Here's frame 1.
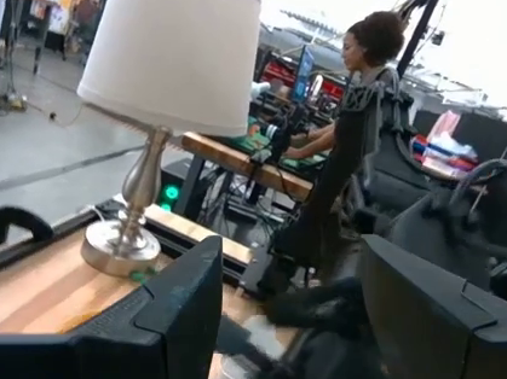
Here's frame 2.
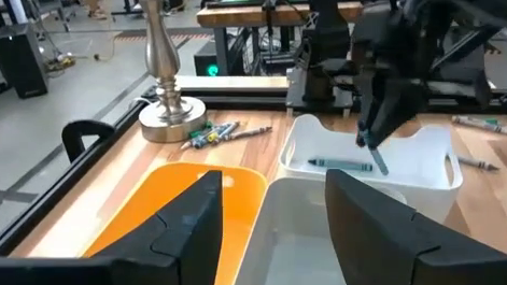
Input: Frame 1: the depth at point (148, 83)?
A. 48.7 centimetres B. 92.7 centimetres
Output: A
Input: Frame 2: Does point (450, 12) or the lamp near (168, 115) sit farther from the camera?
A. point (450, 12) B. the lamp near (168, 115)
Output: B
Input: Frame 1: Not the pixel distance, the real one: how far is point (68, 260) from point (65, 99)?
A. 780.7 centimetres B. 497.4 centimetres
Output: B
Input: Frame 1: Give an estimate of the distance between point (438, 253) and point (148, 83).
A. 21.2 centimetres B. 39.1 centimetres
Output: B
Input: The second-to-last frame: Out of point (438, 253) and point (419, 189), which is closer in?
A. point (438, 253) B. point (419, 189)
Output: A
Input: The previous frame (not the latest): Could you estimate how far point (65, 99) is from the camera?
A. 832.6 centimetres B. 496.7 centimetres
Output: B
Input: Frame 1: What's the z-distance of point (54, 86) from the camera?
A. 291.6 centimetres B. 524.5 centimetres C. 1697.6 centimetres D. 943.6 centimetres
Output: B
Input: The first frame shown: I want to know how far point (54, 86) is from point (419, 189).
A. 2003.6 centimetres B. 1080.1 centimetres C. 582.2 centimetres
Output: C
